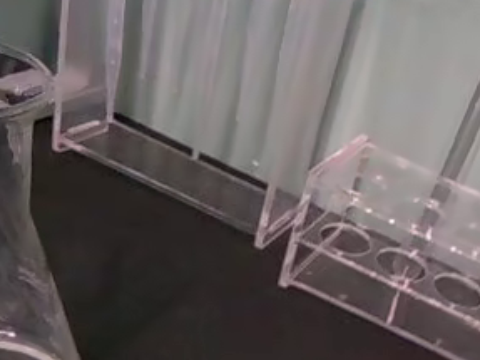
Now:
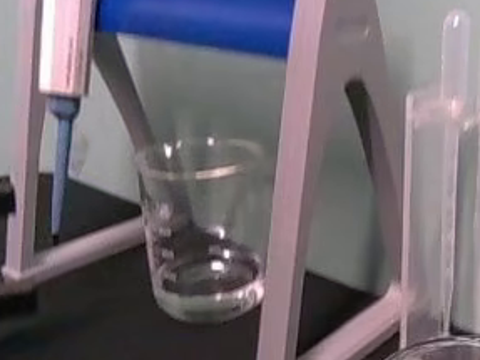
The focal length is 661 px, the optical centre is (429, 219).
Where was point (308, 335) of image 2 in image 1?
out of view
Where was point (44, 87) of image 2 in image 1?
out of view
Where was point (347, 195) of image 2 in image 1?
out of view
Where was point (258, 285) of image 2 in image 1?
out of view
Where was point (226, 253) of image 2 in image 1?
out of view
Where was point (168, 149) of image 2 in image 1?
out of view
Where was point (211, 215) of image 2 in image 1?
out of view
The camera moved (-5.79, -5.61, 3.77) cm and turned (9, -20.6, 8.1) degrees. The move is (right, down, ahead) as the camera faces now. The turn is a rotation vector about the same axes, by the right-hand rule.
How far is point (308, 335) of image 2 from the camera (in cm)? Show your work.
In image 1: out of view, so can't triangulate
Estimated depth ≈ 47.9 cm
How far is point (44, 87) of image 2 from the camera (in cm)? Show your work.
In image 1: out of view, so can't triangulate
Estimated depth ≈ 44.1 cm
